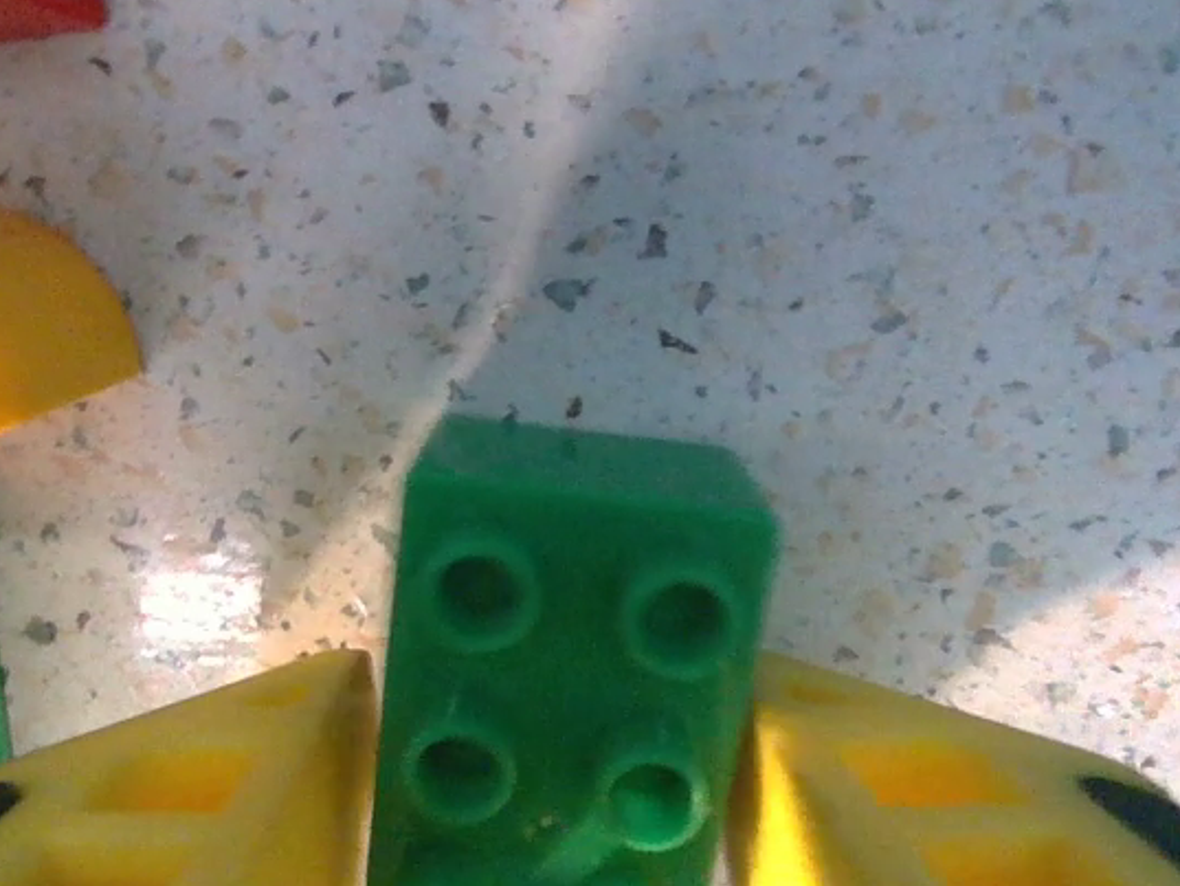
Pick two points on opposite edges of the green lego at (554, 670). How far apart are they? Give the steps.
True span ~ 3.1 cm
Endpoints: (390, 652), (753, 693)
Span in pixels = sqrt((753 - 390)**2 + (693 - 652)**2) = 365 px
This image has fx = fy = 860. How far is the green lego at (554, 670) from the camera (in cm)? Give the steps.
Depth = focal length * true span / span in pixels = 860 * 3.1 / 365 = 7.3 cm
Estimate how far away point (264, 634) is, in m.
0.095
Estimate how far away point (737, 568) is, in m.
0.071
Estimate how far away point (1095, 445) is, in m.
0.086
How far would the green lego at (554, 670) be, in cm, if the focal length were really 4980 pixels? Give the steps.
Depth = focal length * true span / span in pixels = 4980 * 3.1 / 365 = 42.3 cm
